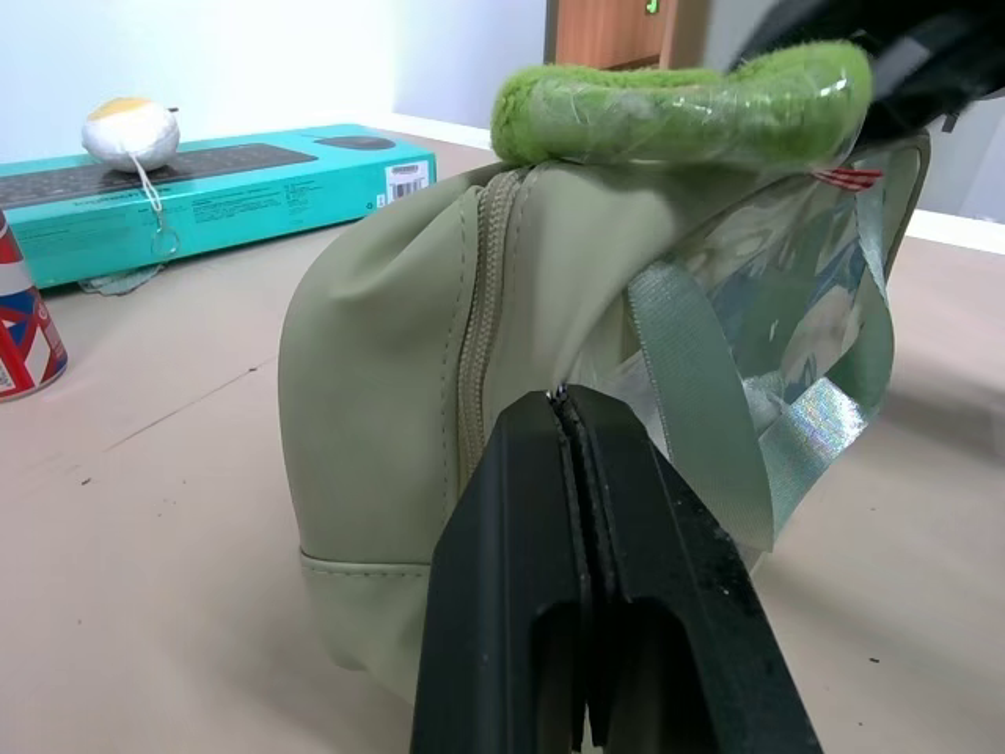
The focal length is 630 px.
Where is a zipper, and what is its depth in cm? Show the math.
Location: (497, 200)
Endpoints: (458, 469), (504, 173)
Apparent size = sqrt((504 - 458)^2 + (469 - 173)^2) = 300 px
True size: about 6.3 cm
Depth = focal length * true size / apparent size = 630 * 6.3 / 300 = 13.2 cm
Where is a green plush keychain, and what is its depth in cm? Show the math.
Location: (787, 110)
Endpoints: (491, 132), (868, 101)
Apparent size = sqrt((868 - 491)^2 + (132 - 101)^2) = 378 px
True size: about 7.3 cm
Depth = focal length * true size / apparent size = 630 * 7.3 / 378 = 12.2 cm
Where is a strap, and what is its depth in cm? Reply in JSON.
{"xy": [702, 399], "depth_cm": 13.6}
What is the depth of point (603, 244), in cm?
11.8
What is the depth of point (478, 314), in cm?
12.6
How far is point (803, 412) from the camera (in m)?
0.22
